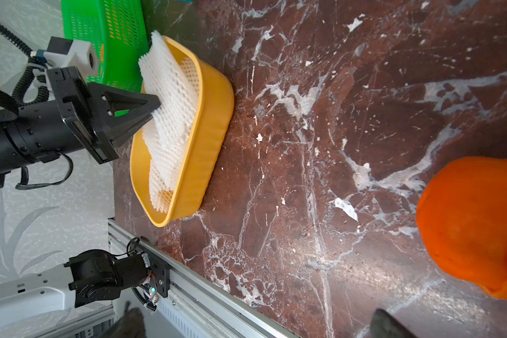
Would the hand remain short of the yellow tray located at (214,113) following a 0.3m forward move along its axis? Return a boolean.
False
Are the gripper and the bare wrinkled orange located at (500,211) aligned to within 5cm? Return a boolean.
False
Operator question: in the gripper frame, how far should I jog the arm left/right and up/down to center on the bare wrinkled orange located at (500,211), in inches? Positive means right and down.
4.6, -1.2
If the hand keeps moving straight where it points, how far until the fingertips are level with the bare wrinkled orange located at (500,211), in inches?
1.2
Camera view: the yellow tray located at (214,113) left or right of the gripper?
left
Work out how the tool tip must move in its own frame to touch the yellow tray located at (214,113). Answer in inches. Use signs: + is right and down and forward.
-2.1, -1.5, 9.1
